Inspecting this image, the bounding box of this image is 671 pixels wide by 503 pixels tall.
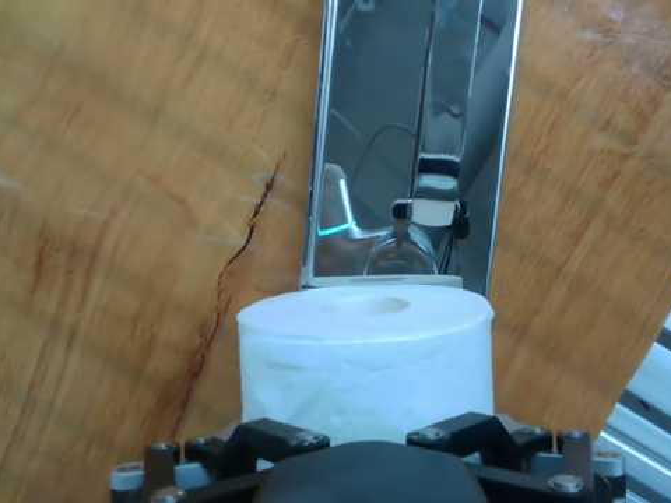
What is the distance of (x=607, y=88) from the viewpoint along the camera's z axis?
0.297m

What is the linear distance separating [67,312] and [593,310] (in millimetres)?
251

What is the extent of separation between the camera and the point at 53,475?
31.0 centimetres

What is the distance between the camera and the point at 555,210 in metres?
0.300

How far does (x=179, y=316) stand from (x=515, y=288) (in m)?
0.161

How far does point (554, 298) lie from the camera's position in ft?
0.996

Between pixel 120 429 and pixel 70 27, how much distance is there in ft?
0.612

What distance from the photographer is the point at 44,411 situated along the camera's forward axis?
0.308 meters

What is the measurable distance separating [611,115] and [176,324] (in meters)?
0.231

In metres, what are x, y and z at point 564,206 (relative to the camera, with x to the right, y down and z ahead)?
(0.111, -0.022, 0.300)

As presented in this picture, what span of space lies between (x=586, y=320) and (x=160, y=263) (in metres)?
0.207

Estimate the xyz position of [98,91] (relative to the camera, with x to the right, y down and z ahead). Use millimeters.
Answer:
(-107, -73, 296)

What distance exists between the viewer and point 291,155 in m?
0.299

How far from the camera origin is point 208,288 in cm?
30.3

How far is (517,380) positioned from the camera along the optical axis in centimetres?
30.6

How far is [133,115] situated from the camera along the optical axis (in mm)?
297

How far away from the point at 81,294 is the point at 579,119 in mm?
249

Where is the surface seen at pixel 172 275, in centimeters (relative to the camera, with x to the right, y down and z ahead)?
(-7.6, 1.1, 30.2)
